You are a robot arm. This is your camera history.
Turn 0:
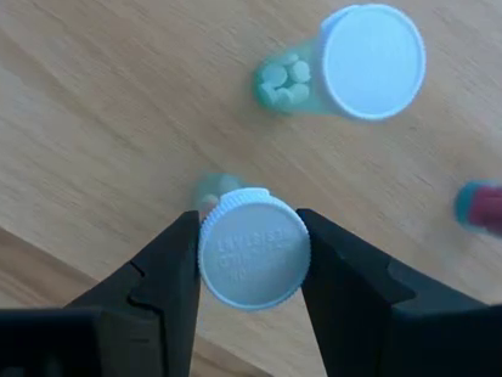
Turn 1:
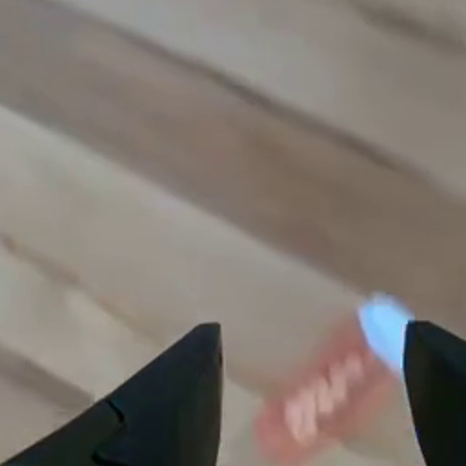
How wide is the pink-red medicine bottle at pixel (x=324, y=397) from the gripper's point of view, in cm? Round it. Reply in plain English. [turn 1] Approximately 3 centimeters.
